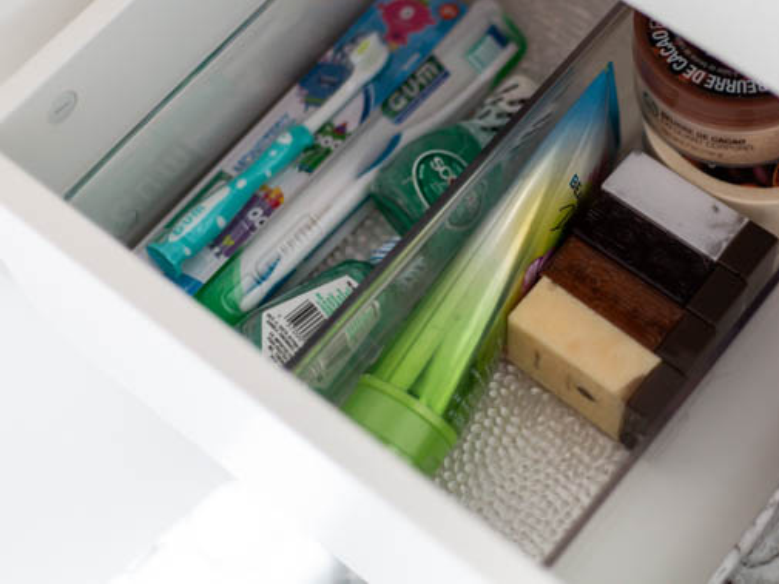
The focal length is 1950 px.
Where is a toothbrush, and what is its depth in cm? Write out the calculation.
Pixel: (338, 188)
Edges: (212, 308), (499, 16)
Span in pixels = √((499 − 212)² + (308 − 16)²) = 409 px
Actual span ≈ 15.0 cm
Depth = focal length × actual span ÷ span in pixels = 1950 × 15.0 ÷ 409 = 71.5 cm
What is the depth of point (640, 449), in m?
0.651
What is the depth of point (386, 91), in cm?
74.2
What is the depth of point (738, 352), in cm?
68.0
